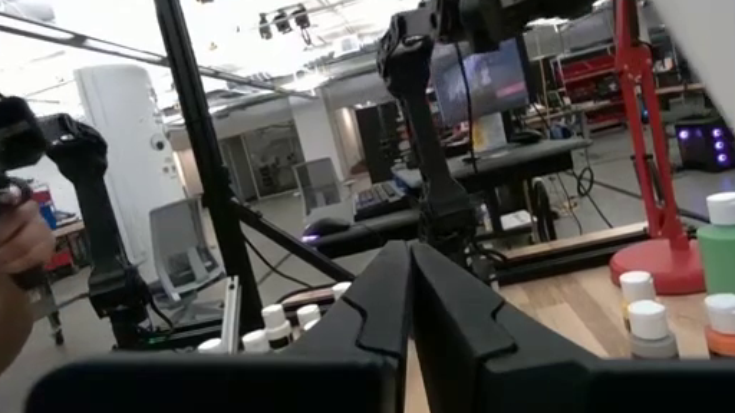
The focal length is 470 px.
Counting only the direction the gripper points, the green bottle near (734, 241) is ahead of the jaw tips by 9 in.
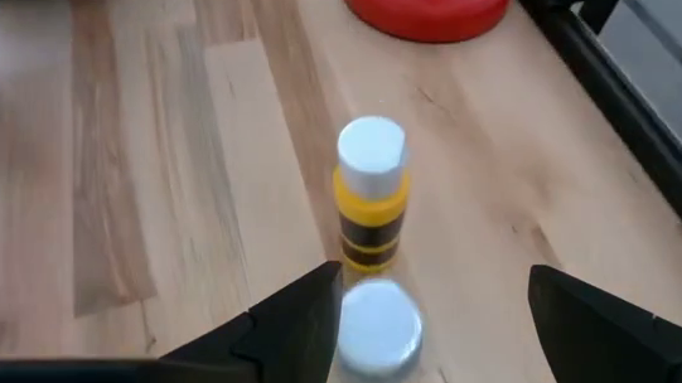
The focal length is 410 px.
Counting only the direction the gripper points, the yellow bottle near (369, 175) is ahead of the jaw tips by 2 in.
